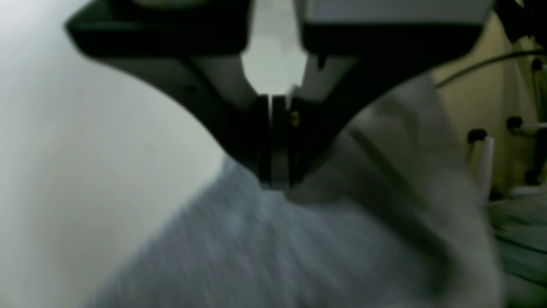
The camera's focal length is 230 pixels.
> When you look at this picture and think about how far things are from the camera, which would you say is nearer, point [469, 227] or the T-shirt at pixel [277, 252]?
the T-shirt at pixel [277, 252]
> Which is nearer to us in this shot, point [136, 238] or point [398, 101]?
point [136, 238]
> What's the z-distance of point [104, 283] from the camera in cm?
~15.3 cm
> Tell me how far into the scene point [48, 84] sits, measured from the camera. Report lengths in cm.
~12.5 cm
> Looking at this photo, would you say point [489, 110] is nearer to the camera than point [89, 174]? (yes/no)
no
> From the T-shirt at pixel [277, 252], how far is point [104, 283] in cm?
~11.8 cm
